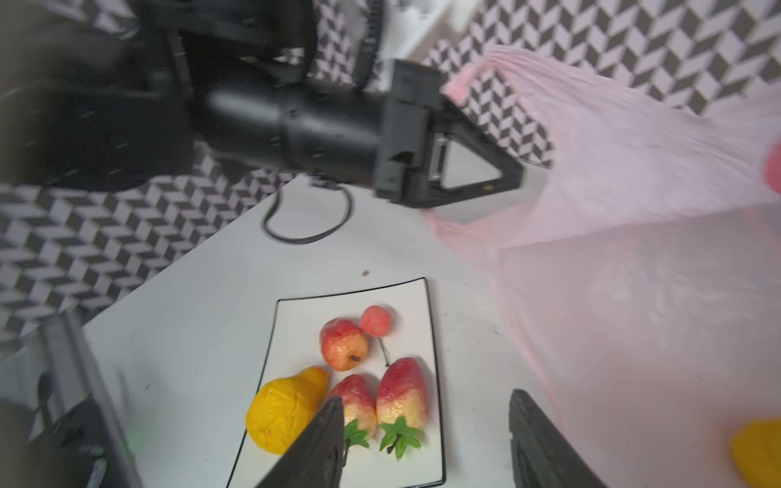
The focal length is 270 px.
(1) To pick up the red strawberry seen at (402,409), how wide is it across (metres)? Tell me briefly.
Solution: roughly 0.047 m
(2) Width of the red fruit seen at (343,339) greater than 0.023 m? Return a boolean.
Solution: true
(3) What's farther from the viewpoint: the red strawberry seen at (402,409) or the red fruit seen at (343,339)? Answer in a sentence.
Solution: The red fruit is the more distant one.
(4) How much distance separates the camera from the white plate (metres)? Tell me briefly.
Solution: About 0.257 m from the camera.
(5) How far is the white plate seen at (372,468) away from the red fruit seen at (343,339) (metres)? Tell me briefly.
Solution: Best guess: 0.119 m.
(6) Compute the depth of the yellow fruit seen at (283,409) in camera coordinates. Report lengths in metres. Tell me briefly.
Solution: Around 0.258 m.
